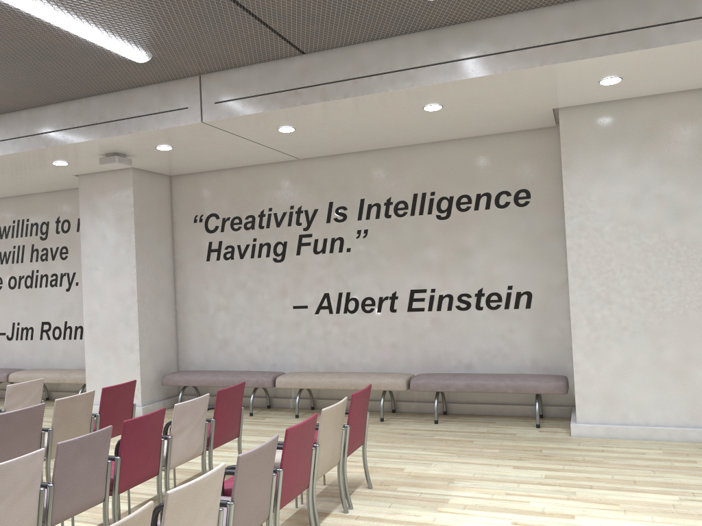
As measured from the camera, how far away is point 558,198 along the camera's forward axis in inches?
289

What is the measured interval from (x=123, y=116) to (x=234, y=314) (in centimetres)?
336

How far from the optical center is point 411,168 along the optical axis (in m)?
8.02

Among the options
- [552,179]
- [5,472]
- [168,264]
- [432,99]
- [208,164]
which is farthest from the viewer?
[168,264]

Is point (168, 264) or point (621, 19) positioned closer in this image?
point (621, 19)

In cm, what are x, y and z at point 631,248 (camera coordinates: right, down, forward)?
(289, -15, 628)

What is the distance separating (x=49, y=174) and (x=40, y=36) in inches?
156

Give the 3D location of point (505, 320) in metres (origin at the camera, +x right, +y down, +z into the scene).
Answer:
(1.92, 0.71, 7.57)

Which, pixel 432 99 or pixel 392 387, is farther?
pixel 392 387

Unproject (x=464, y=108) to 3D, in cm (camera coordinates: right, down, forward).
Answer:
(118, -162, 634)

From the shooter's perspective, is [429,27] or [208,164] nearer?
[429,27]

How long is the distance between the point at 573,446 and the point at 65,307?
818 centimetres

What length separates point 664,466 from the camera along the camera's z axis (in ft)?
17.5

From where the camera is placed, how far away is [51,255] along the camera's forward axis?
10.3 metres

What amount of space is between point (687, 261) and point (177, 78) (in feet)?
18.3

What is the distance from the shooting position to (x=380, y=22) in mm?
5300

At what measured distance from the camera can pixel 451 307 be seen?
7.81 m

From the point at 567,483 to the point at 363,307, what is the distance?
3803 millimetres

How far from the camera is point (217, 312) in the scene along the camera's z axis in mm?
9091

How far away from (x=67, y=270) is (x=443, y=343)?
6427 mm

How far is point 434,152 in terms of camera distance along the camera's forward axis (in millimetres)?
7904

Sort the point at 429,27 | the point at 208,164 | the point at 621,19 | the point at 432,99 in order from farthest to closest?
the point at 208,164
the point at 432,99
the point at 429,27
the point at 621,19

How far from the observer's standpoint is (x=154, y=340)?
887 cm
